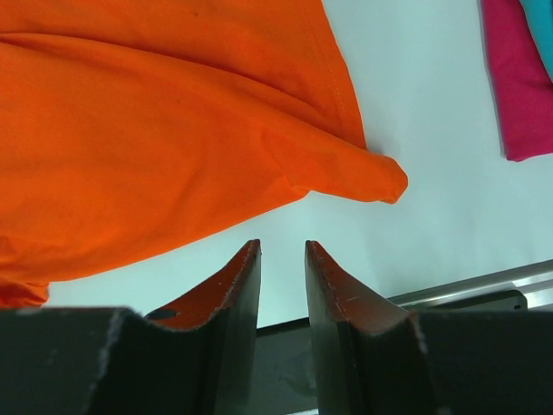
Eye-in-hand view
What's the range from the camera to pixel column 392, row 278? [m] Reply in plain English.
The picture puts pixel column 392, row 278 at a depth of 0.346 meters.

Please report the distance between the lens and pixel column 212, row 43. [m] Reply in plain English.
The camera depth at pixel column 212, row 43 is 0.267 meters.

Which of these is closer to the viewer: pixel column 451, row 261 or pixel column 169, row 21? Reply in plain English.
Out of pixel column 451, row 261 and pixel column 169, row 21, closest to the camera is pixel column 169, row 21.

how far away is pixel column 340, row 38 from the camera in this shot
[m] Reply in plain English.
Judging by eye, pixel column 340, row 38 is 0.268 meters from the camera.

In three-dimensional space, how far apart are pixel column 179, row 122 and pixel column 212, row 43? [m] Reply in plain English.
Between pixel column 179, row 122 and pixel column 212, row 43, the distance is 0.068 meters.

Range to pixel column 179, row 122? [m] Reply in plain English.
The camera depth at pixel column 179, row 122 is 0.294 meters.

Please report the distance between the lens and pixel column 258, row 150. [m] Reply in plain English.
Judging by eye, pixel column 258, row 150 is 0.300 meters from the camera.

